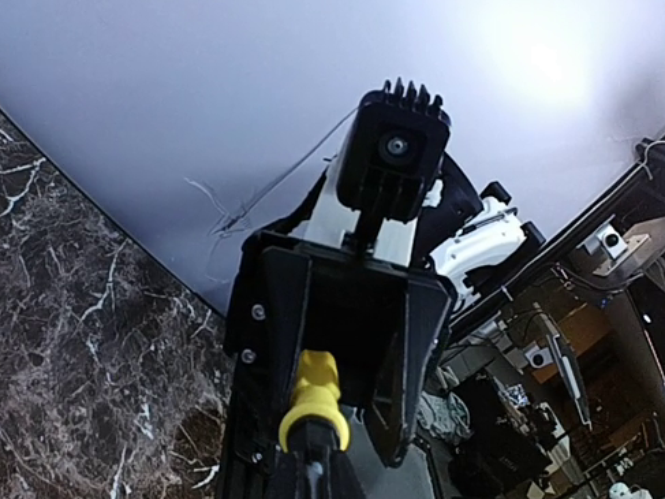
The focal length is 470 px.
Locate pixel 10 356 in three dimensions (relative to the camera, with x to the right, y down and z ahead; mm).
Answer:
(-301, 106, 361)

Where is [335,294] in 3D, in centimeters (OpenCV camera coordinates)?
(0.1, 2.0, 20.4)

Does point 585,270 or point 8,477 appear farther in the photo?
point 585,270

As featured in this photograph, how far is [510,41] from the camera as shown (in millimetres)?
625

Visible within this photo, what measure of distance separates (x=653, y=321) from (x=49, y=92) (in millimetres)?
5716

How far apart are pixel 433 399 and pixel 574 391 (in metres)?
2.98

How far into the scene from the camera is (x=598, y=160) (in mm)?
716

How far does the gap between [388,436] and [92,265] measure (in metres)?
0.51

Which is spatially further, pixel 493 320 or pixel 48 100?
pixel 493 320

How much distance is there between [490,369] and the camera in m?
3.79

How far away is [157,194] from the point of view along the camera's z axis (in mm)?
698

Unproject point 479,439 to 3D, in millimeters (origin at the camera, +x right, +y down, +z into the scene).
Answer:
(1124, 1440, 3250)

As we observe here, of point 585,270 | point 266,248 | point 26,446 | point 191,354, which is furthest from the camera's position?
point 585,270

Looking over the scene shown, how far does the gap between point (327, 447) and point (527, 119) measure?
0.70m

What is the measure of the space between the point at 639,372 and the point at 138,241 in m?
5.19

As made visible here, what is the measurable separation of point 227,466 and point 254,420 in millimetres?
92

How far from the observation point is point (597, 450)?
4.06 meters

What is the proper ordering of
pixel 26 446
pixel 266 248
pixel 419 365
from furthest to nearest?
pixel 26 446
pixel 266 248
pixel 419 365

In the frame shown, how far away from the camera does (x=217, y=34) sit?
1.970 feet

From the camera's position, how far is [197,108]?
25.38 inches

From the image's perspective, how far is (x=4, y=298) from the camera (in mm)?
392

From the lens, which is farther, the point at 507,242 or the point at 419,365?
the point at 507,242

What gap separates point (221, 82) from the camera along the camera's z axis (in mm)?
632
